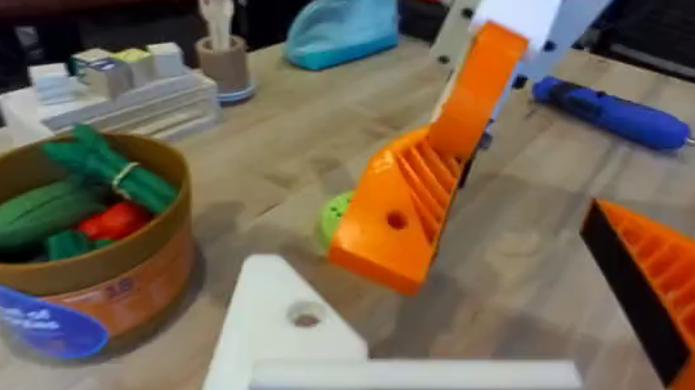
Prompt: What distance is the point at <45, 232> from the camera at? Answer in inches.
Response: 12.3 in

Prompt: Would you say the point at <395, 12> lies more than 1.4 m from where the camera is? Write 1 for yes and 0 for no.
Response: 0

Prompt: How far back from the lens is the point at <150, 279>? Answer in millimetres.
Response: 295 mm

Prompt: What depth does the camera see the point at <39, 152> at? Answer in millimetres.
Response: 335 mm

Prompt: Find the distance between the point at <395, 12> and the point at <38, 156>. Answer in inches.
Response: 24.3 in

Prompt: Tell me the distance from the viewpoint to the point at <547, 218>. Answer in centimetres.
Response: 46.5 cm

